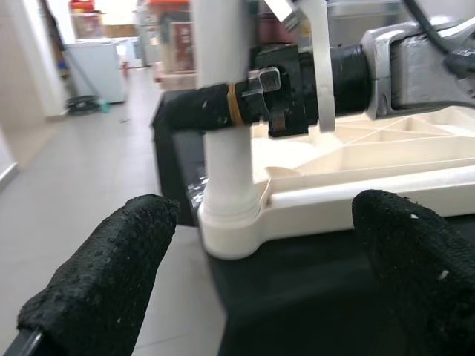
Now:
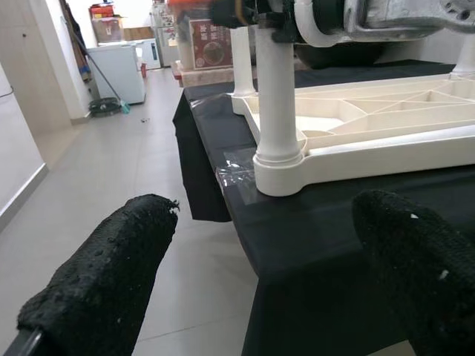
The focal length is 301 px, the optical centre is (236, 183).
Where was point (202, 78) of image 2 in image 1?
[182, 82]
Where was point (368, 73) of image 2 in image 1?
hidden
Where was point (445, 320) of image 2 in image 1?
on the gripper
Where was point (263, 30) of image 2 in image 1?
moved
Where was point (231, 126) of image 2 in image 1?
hidden
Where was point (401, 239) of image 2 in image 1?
on the gripper
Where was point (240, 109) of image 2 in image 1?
hidden
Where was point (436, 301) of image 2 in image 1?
on the gripper
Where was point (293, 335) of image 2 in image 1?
out of view
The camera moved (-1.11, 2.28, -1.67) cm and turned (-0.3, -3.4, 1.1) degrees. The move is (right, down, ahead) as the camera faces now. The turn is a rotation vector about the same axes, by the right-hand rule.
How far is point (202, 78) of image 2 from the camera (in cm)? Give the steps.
Match in image 1: (182, 82)
Lens distortion: small
With the camera's turn undone = (182, 82) rotated by (0.3, 3.4, -1.1) degrees = (198, 82)
Disparity in x = 198 - 202 = -4 px, too small to triangulate
Depth ≈ 131.1 cm
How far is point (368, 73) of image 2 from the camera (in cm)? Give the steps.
Match in image 1: hidden, so can't triangulate
Depth ≈ 87.3 cm
